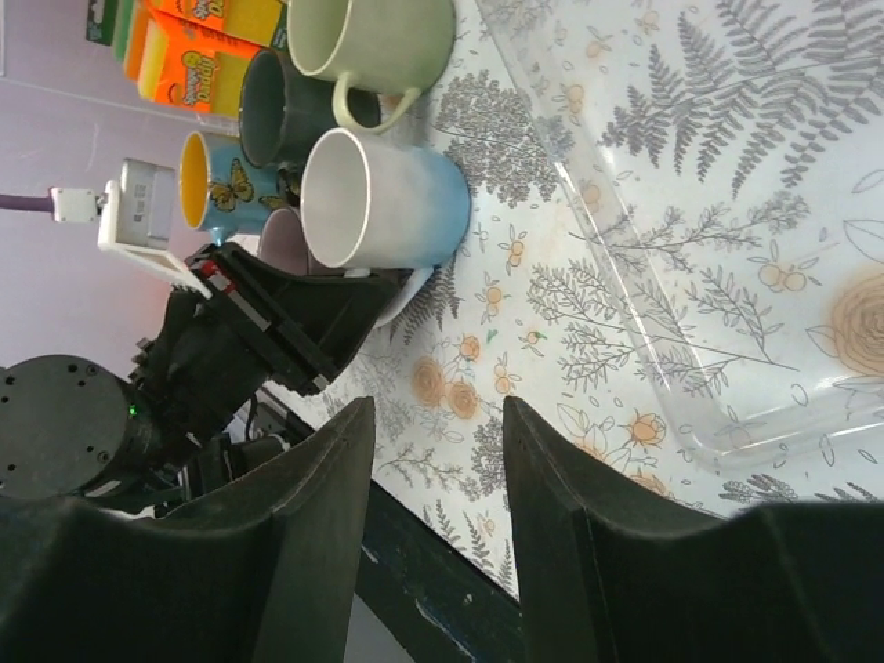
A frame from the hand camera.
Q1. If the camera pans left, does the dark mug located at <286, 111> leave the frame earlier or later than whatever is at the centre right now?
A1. Later

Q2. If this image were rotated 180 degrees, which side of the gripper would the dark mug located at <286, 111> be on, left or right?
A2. Right

